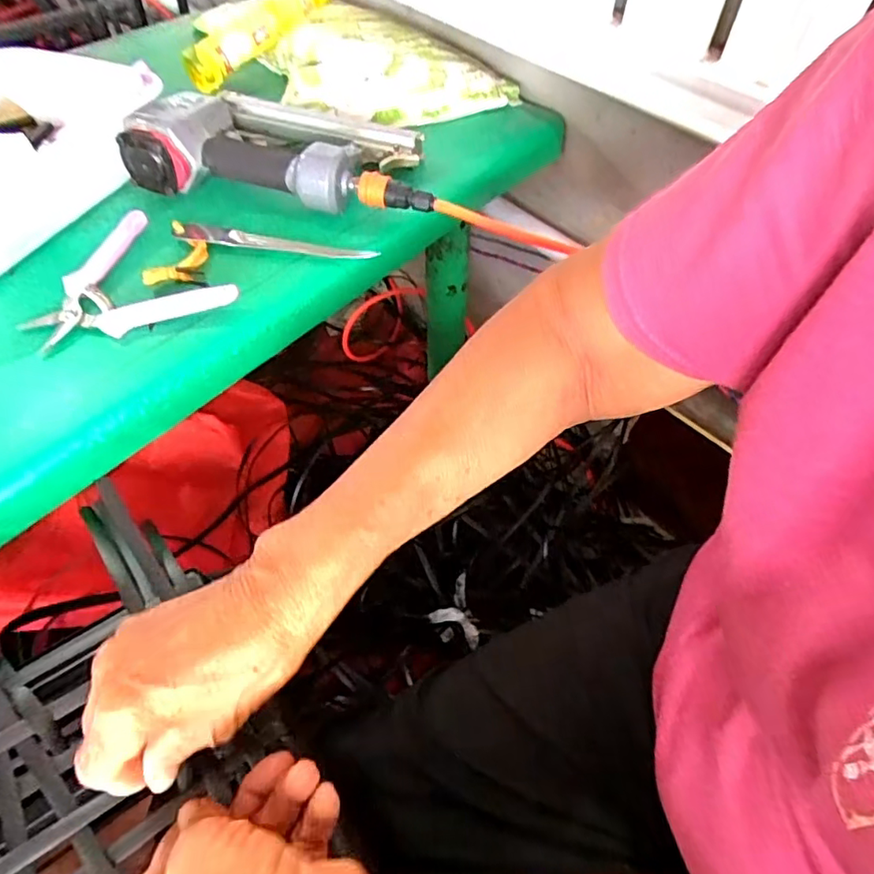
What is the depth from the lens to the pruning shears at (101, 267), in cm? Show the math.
Edges: (19, 329), (140, 209)
Real span across the line of sight ≈ 12.9 cm
Span in pixels = sqrt((140 - 19)^2 + (329 - 209)^2) = 170 px
Focal length ≈ 560 px
Depth = focal length * real span / span in pixels = 560 * 12.9 / 170 = 42.5 cm
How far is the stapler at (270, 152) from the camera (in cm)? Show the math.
Edges: (120, 131), (417, 164)
Real span across the line of sight ≈ 27.5 cm
Span in pixels = sqrt((417 - 120)^2 + (164 - 131)^2) = 299 px
Depth = focal length * real span / span in pixels = 560 * 27.5 / 299 = 51.5 cm
